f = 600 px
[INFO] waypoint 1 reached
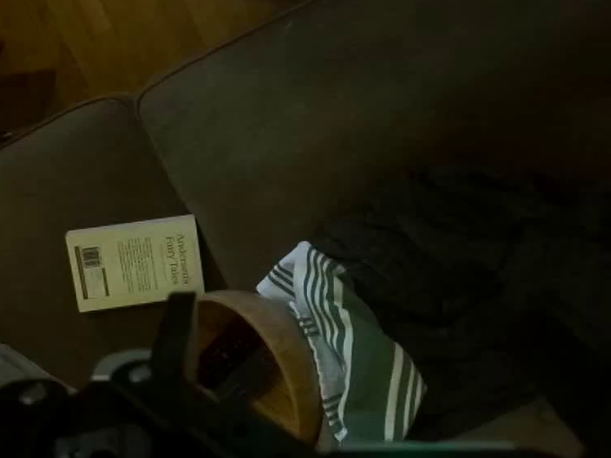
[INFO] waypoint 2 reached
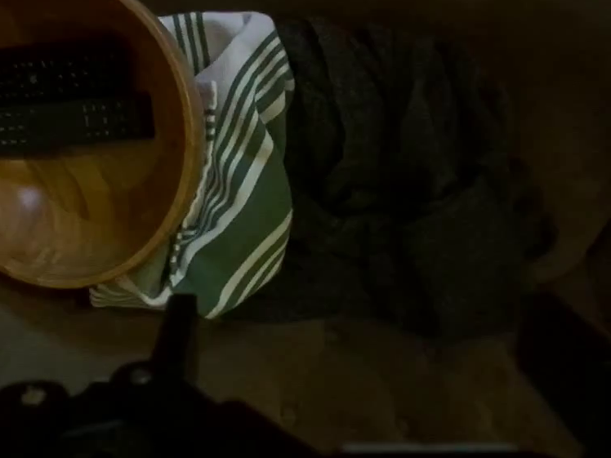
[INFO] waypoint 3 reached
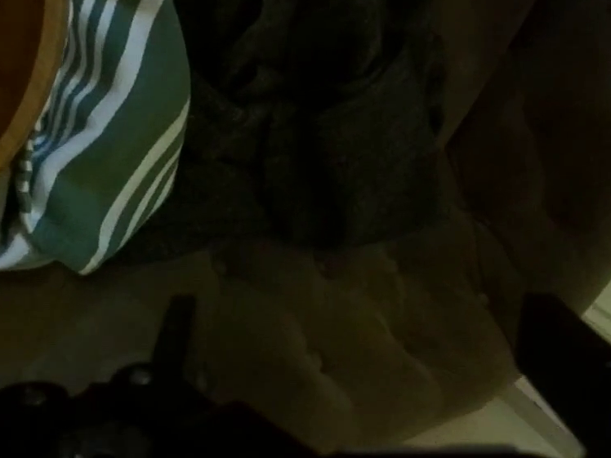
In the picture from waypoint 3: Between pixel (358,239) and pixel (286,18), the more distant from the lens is pixel (358,239).
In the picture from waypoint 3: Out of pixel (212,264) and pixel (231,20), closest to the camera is pixel (231,20).
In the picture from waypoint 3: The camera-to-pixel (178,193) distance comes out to 48.6 cm.
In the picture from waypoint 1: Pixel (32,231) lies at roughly 91.6 cm from the camera.
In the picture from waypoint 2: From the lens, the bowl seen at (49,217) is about 59.5 cm away.
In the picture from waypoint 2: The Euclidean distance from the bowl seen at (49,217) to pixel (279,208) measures 23.7 cm.
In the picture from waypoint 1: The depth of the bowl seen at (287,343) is 76.1 cm.
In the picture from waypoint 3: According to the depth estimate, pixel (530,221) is 82.2 cm from the camera.
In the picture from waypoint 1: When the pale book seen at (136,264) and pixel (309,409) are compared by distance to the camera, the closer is pixel (309,409).
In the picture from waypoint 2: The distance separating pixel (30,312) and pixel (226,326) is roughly 21.5 cm.
